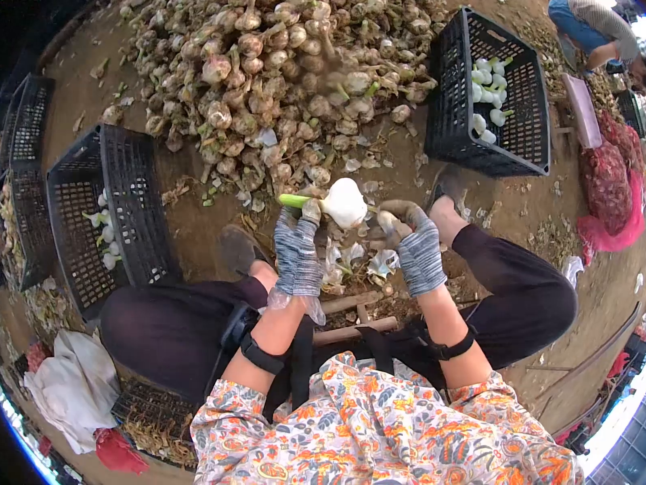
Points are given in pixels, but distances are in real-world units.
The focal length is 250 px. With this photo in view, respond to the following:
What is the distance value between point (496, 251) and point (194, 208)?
29.70 inches

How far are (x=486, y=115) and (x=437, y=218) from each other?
1.304 feet

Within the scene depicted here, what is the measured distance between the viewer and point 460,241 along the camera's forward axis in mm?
509

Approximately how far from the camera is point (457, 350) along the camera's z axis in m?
0.293

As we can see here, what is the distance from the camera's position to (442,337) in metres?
0.295

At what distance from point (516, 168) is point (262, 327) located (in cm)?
68.6

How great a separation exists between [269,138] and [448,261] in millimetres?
611

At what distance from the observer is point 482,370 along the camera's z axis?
27.3cm

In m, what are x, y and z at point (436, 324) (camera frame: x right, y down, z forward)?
(0.152, 0.112, 0.297)

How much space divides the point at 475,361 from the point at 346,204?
0.289 m

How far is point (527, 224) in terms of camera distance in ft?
2.239

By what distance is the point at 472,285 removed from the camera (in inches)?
27.99

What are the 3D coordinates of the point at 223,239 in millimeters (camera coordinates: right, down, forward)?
(-264, -9, 618)

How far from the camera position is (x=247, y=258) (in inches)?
23.22

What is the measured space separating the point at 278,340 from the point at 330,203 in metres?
0.185

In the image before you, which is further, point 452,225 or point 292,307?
point 452,225

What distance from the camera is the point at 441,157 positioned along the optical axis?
59.1cm

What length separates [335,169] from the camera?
0.619 m

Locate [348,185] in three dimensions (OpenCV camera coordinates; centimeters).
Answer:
(3.1, -7.0, 29.7)
